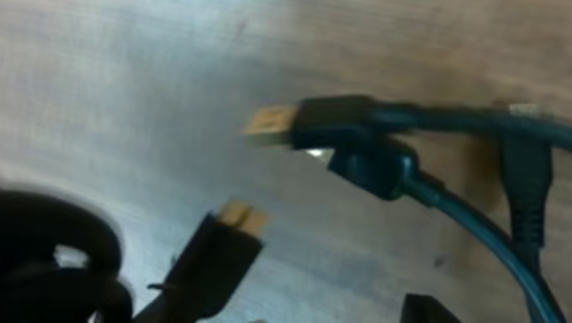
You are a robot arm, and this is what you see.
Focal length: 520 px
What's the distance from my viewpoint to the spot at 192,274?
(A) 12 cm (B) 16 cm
A
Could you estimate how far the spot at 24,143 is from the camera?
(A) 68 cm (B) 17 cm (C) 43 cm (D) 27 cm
D
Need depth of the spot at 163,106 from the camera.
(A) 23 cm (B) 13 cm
A
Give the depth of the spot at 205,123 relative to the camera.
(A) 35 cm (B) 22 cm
B
